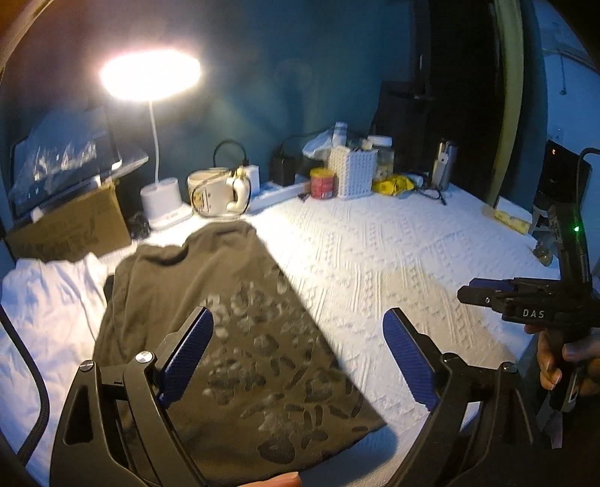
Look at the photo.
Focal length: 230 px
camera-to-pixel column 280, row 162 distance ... 488 millimetres
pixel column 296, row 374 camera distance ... 192 millimetres
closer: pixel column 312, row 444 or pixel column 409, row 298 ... pixel column 312, row 444
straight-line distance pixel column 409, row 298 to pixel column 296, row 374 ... 184 millimetres
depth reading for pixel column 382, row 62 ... 376 millimetres
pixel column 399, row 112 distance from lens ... 650 millimetres
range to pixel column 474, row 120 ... 719 millimetres
